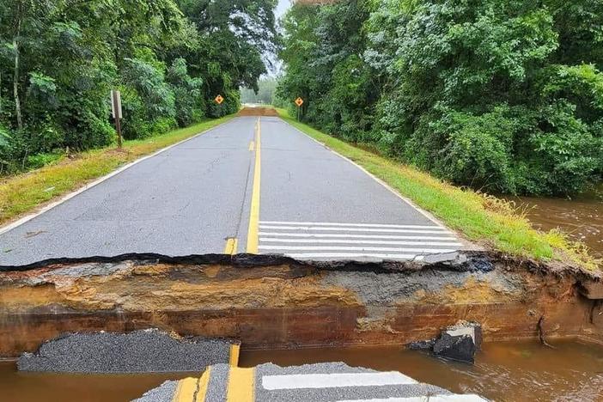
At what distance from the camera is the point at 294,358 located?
4.23 metres

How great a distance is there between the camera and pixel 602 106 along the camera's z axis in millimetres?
10531

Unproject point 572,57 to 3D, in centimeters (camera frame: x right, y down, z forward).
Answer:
(823, -437, 1208)

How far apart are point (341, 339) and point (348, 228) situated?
1.83 m

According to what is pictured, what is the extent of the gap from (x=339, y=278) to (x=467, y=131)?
321 inches

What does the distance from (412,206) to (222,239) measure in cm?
390

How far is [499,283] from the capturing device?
191 inches

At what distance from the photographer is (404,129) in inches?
621

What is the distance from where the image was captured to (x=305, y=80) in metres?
37.4

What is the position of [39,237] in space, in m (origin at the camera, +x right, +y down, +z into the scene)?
(-3.27, 0.46, 4.98)

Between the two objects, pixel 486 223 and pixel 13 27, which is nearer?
pixel 486 223

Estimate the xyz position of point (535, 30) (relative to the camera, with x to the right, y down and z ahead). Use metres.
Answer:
(6.19, -4.51, 10.52)

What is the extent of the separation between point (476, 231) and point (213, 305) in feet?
13.0

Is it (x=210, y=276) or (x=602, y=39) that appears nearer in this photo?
(x=210, y=276)

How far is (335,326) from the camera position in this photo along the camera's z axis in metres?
4.51

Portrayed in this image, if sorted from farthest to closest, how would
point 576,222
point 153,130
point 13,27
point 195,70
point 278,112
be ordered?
point 278,112 → point 195,70 → point 153,130 → point 13,27 → point 576,222

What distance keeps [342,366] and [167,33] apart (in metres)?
14.0

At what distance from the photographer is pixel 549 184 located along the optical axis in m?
11.3

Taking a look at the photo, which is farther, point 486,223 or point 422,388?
point 486,223

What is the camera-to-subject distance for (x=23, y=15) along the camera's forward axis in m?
10.6

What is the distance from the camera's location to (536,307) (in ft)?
16.0

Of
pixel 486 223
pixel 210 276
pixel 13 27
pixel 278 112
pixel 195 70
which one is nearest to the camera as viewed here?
pixel 210 276

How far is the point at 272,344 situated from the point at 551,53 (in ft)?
40.4
